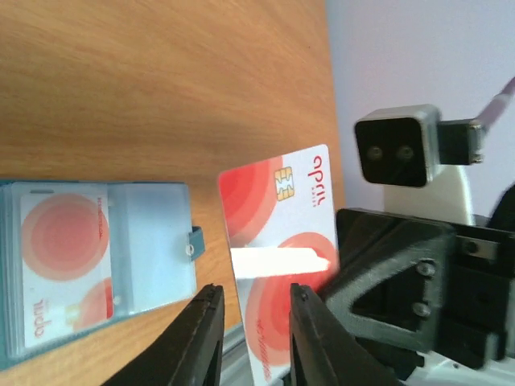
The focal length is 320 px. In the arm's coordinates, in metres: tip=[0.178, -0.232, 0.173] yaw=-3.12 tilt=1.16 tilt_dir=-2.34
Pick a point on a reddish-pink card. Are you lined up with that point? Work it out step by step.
Reddish-pink card: pixel (276, 199)
Spot straight below the gripper: (26, 285)
Error right in the picture ≈ 0.013 m
Error up in the picture ≈ 0.035 m
Picture right, in the arm's axes = (cos(yaw), sin(yaw)) = (cos(-3.12), sin(-3.12)) = (-1.000, -0.022)
Picture up, in the arm's axes = (-sin(yaw), cos(yaw)) = (0.022, -1.000)
Move = error right × picture right + error up × picture up = 0.013 × (-1.000, -0.022) + 0.035 × (0.022, -1.000) = (-0.012, -0.035) m
New position = tip + move = (0.178, -0.232) + (-0.012, -0.035) = (0.166, -0.267) m
Distance to move = √((-0.012)² + (-0.035)²) = 0.037 m
Lined up (within 0.02 m)? 0.037 ≥ 0.02, so no
